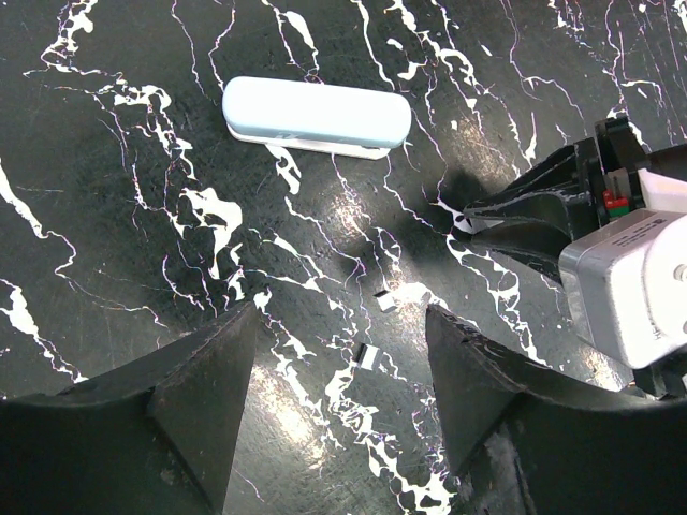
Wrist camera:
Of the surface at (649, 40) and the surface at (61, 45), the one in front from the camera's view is the surface at (61, 45).
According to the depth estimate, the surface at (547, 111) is 12.3 inches from the camera.
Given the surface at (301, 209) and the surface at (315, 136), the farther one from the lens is the surface at (301, 209).
